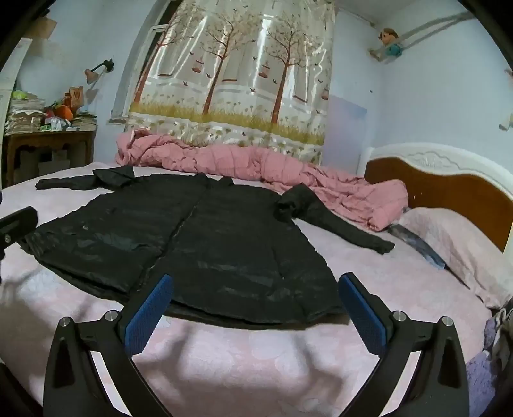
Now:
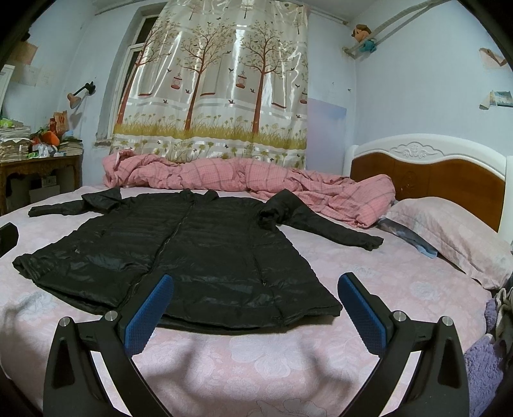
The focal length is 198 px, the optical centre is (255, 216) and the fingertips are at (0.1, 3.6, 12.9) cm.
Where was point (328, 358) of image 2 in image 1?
[346, 358]
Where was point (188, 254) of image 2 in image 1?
[205, 239]
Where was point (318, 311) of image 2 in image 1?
[339, 310]
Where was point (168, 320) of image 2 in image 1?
[185, 310]
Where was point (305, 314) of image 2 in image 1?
[327, 312]
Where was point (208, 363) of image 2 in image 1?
[227, 359]
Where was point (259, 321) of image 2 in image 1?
[281, 317]
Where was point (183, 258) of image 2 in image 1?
[199, 242]
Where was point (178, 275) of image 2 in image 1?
[194, 261]
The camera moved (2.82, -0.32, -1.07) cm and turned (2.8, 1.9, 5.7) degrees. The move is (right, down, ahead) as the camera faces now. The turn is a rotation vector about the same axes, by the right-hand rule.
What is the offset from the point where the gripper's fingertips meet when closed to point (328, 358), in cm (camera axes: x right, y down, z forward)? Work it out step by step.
Same point in image 1: (346, 358)
Lens distortion: too large to triangulate
Depth: about 16.0 cm
Right of the camera: about 7.7 cm
Down from the camera: about 15.2 cm
From the fingertips = (right, down, depth) - fingertips = (7.7, 15.2, 16.0) - (0.1, 3.6, 12.9) = (7.6, 11.6, 3.1) cm
Would the fingertips close on that exact spot? no
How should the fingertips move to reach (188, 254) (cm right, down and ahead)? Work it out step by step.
Same point in image 1: (205, 239)
Lens distortion: too large to triangulate
Depth: about 33.5 cm
Right of the camera: about -12.0 cm
Down from the camera: about 6.8 cm
From the fingertips = (right, down, depth) - fingertips = (-12.0, 6.8, 33.5) - (0.1, 3.6, 12.9) = (-12.1, 3.2, 20.6) cm
Would the fingertips close on that exact spot? no
